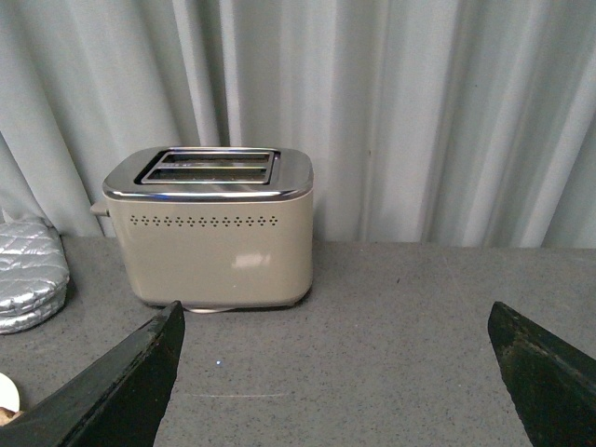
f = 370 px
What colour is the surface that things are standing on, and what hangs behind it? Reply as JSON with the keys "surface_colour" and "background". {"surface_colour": "grey", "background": "pale curtain"}
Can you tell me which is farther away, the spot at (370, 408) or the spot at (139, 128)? the spot at (139, 128)
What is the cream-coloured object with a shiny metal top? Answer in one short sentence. It is a toaster.
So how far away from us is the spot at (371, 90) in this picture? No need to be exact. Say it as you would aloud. fifty-seven centimetres
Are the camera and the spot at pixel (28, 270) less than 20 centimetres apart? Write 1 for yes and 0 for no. 0
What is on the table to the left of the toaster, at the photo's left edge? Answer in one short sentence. A silvery, quilted-looking item is to the left of the toaster.
